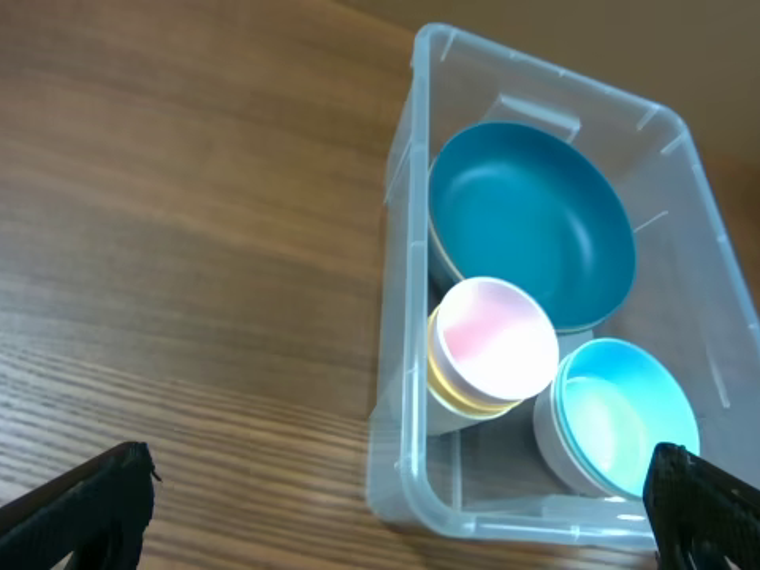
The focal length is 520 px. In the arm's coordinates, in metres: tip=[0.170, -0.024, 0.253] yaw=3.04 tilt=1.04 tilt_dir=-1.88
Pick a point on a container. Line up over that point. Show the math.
Container: at (463, 483)
Where the gripper would land: (254, 556)
Offset right in the picture ≈ 0.142 m
Offset up in the picture ≈ 0.053 m
Picture right, in the arm's axes = (cos(yaw), sin(yaw)) = (cos(3.04), sin(3.04)) = (-0.995, 0.101)
Picture up, in the arm's axes = (-sin(yaw), cos(yaw)) = (-0.101, -0.995)
Move = offset right · picture right + offset up · picture up = 0.142 · (-0.995, 0.101) + 0.053 · (-0.101, -0.995) = (-0.147, -0.038) m
New position = tip + move = (0.170, -0.024) + (-0.147, -0.038) = (0.023, -0.062) m
Length of the move = √((-0.147)² + (-0.038)²) = 0.152 m
Lined up before the move (within 0.02 m)? 0.152 ≥ 0.02, so no
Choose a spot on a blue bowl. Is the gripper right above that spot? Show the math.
Blue bowl: at (531, 227)
Where the gripper would land: (254, 556)
Offset right in the picture ≈ 0.212 m
Offset up in the picture ≈ 0.287 m
Picture right, in the arm's axes = (cos(yaw), sin(yaw)) = (cos(3.04), sin(3.04)) = (-0.995, 0.101)
Picture up, in the arm's axes = (-sin(yaw), cos(yaw)) = (-0.101, -0.995)
Move = offset right · picture right + offset up · picture up = 0.212 · (-0.995, 0.101) + 0.287 · (-0.101, -0.995) = (-0.240, -0.264) m
New position = tip + move = (0.170, -0.024) + (-0.240, -0.264) = (-0.070, -0.288) m
Length of the move = √((-0.240)² + (-0.264)²) = 0.357 m
Lined up (within 0.02 m)? 0.357 ≥ 0.02, so no
